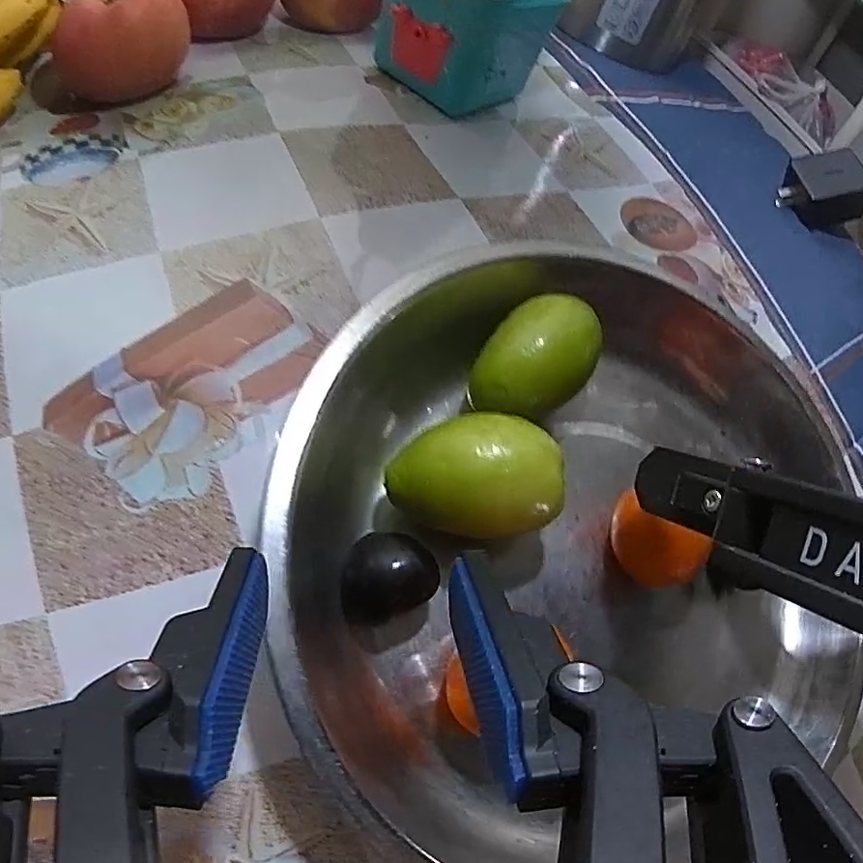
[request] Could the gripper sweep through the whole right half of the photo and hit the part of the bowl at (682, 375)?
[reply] yes
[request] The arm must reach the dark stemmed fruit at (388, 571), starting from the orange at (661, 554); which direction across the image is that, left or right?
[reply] left
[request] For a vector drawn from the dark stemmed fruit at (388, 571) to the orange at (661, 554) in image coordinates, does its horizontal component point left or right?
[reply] right
